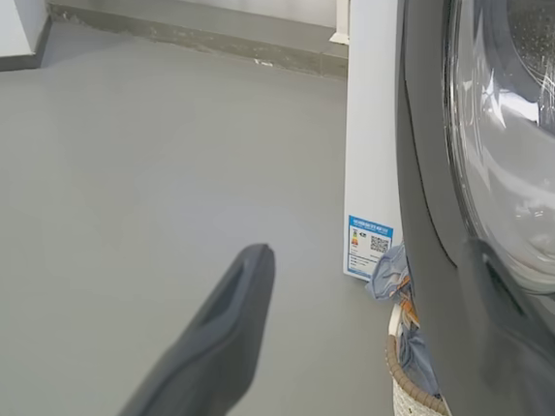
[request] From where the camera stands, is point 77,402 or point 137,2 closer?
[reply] point 77,402
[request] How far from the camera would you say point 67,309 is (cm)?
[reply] I'd say 73.3 cm.
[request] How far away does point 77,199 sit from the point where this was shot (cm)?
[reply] It's roughly 94.4 cm from the lens.
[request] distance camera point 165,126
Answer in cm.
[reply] 116.1 cm from the camera.
